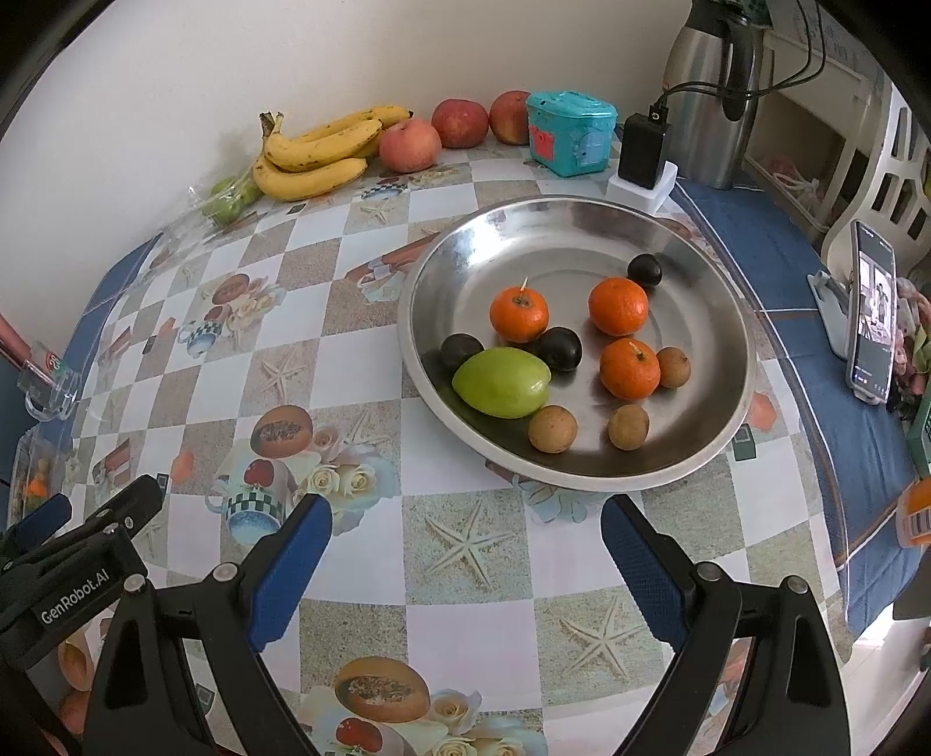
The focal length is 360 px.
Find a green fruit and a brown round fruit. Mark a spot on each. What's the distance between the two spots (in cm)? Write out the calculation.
Green fruit: at (502, 381), depth ≈ 18.2 cm
Brown round fruit: at (551, 431), depth ≈ 17.8 cm
Offset in the image plane ≈ 3.6 cm
Depth offset = 18.2 − 17.8 = 0.4 cm
Straight-line distance = √(offset in the image plane² + depth offset²) = √(3.6² + 0.4²) = 3.6 cm
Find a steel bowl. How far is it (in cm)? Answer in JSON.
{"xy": [564, 245], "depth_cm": 26.1}
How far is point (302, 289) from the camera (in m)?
0.280
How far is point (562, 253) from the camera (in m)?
0.259
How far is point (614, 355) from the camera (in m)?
0.186
